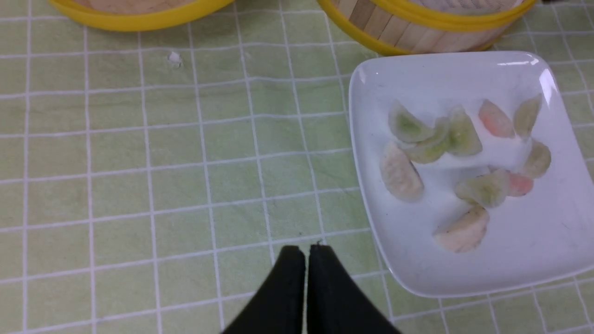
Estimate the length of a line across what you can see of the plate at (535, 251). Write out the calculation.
Real size ≈ 24.4 cm
Edges: (458, 53), (489, 292)
Size in pixels = √((489 − 458)² + (292 − 53)²) = 241 px
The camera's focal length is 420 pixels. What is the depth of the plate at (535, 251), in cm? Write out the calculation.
Depth = focal length × real size / size in pixels = 420 × 24.4 / 241 = 42.5 cm
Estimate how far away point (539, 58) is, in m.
0.455
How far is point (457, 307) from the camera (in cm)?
38.2
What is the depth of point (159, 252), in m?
0.351
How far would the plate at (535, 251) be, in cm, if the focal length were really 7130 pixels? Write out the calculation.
Depth = focal length × real size / size in pixels = 7130 × 24.4 / 241 = 721.9 cm
